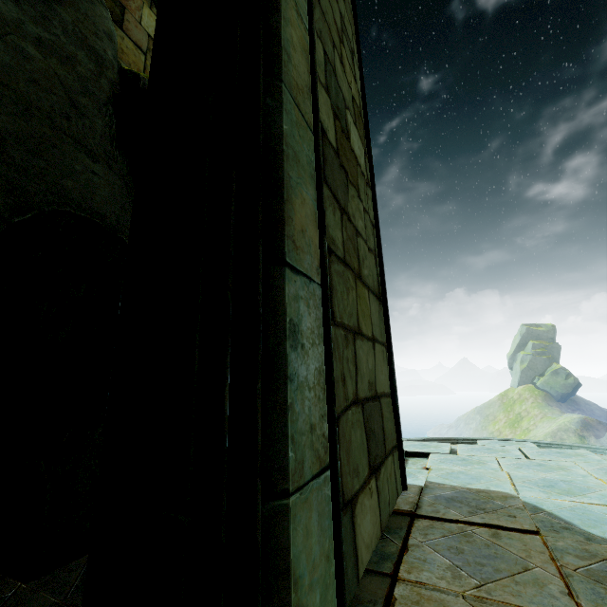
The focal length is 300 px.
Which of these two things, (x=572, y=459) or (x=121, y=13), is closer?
(x=572, y=459)

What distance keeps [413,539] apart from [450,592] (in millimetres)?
583

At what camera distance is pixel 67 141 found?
273 centimetres

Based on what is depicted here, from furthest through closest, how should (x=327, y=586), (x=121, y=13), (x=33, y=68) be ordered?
(x=121, y=13)
(x=33, y=68)
(x=327, y=586)

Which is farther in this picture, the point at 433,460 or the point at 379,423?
the point at 433,460

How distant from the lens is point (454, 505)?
2.76m

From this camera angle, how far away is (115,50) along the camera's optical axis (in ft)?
12.9

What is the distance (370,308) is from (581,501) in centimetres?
268

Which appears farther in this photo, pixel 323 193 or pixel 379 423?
pixel 379 423

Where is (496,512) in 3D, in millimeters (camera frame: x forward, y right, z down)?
(2572, 1636, 1772)

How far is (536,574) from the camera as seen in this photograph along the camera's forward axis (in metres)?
1.79

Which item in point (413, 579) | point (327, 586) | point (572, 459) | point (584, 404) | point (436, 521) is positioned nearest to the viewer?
point (327, 586)

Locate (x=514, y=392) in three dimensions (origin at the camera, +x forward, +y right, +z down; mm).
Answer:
(64250, 44674, 18773)

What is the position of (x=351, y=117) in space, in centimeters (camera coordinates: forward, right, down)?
(330, 52, -203)

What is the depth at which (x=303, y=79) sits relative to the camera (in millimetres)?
1828

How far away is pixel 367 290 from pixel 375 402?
3.25 feet

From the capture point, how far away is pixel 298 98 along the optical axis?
169 cm

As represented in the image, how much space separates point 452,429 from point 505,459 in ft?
257

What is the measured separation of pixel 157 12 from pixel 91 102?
1.98 m

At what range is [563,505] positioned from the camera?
276 centimetres

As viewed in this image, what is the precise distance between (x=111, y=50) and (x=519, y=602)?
6345 mm

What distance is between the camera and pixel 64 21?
3.26 m

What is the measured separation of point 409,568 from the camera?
1887mm
